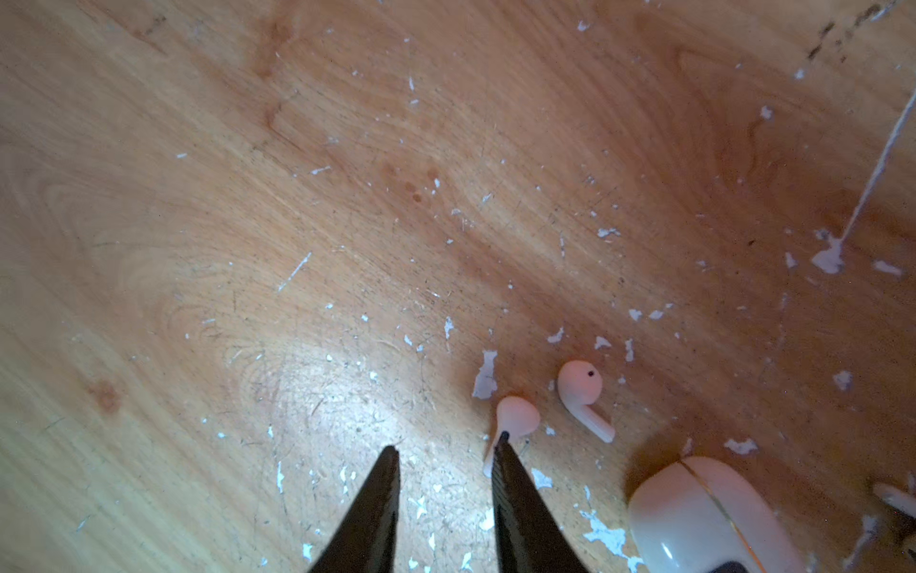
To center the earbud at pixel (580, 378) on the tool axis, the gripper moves 49 mm right and 2 mm up.
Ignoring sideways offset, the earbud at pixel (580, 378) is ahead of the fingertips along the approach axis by 31 mm.
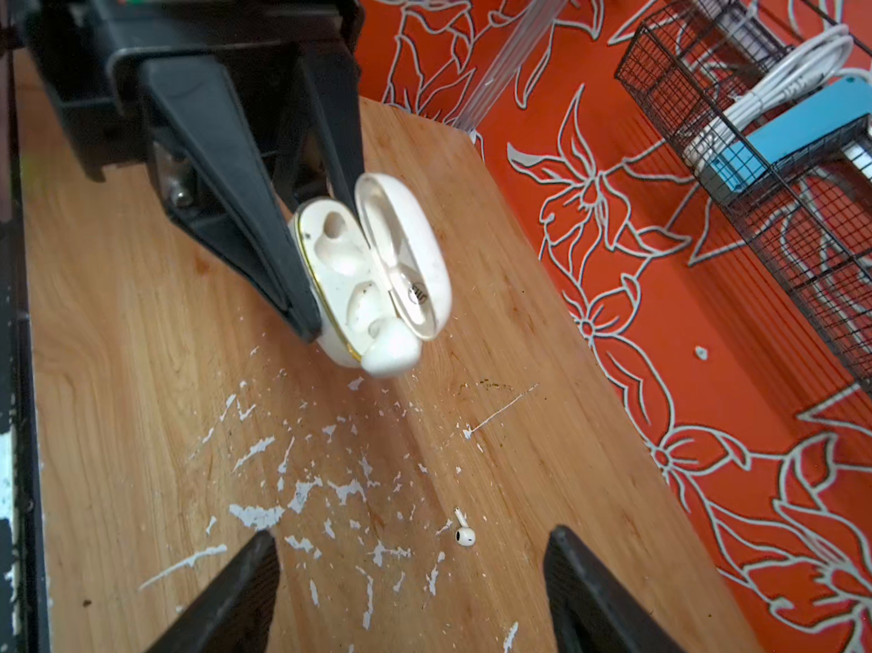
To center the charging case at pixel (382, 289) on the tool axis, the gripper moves 12 mm left and 44 mm up.
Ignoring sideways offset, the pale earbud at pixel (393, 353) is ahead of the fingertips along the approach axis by 40 mm.
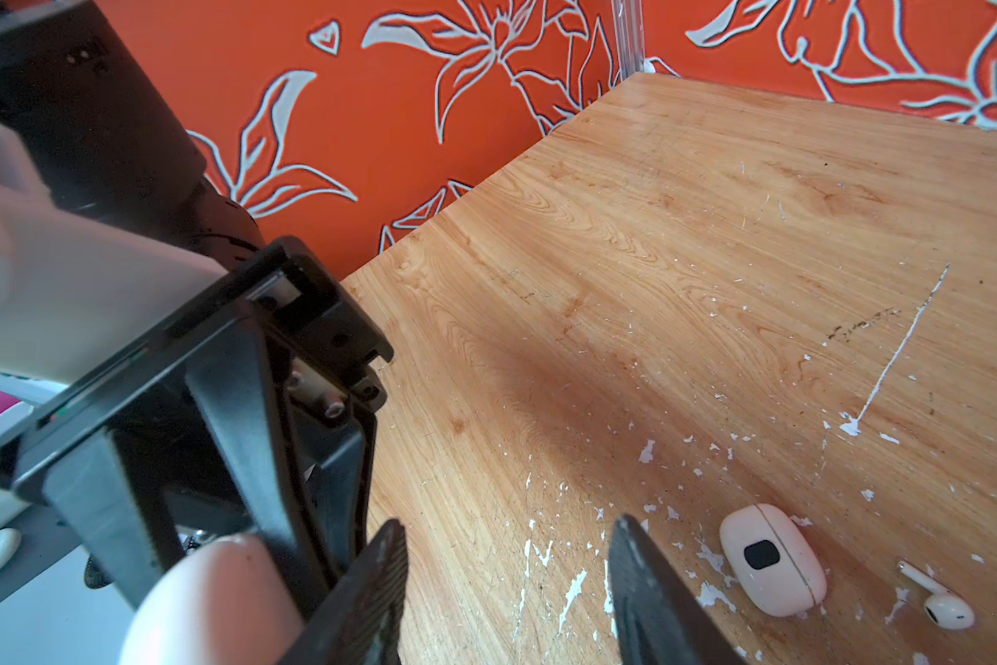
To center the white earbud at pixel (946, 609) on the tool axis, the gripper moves 232 mm right and 144 mm down.
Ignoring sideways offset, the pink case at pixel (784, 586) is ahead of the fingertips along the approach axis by 82 mm.
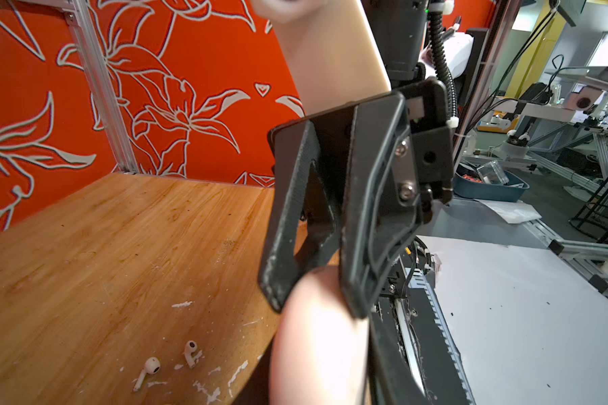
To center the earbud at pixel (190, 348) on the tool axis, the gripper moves 185 mm left and 220 mm down.
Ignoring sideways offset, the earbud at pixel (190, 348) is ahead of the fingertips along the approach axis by 123 mm.
